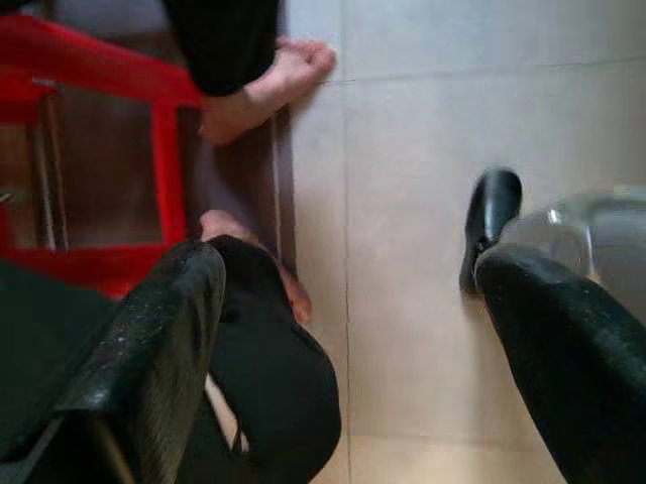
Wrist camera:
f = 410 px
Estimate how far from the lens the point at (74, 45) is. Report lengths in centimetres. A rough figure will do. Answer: ~42cm
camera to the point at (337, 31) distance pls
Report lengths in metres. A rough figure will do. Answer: ~0.64m
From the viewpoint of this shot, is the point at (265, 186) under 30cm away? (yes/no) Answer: no
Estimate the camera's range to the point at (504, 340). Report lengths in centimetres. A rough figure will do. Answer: ~9cm
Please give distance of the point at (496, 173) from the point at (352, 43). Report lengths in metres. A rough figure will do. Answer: ~0.30m
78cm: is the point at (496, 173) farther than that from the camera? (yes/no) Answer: no
